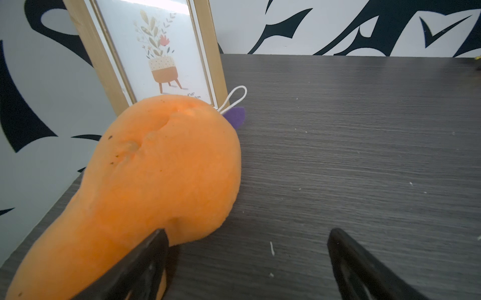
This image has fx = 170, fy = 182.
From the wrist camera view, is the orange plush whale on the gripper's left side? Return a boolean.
true

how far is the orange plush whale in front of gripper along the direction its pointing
2.3 centimeters

